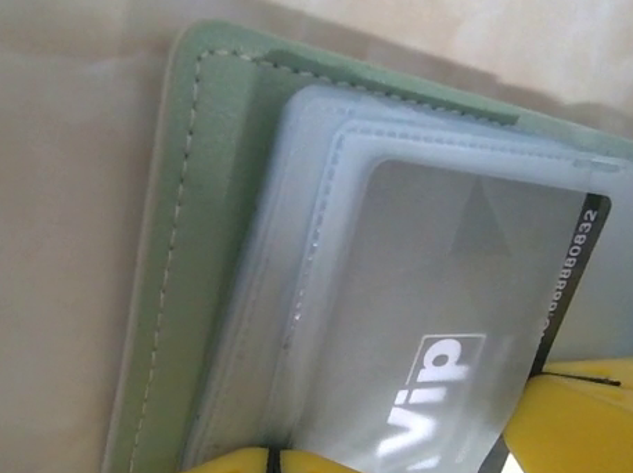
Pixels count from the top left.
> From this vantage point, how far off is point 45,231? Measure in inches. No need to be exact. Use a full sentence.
Measured from the camera, point 45,231 is 3 inches away.
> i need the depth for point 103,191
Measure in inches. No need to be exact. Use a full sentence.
Point 103,191 lies at roughly 3 inches from the camera.
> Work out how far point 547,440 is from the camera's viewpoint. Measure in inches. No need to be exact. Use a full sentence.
Point 547,440 has a depth from the camera of 4 inches.
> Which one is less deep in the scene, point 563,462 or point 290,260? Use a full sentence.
Looking at point 563,462 and point 290,260, what sits nearer the lens is point 290,260.
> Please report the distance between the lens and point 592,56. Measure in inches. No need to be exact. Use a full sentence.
Point 592,56 is at a depth of 4 inches.
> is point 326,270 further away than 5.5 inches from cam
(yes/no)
No
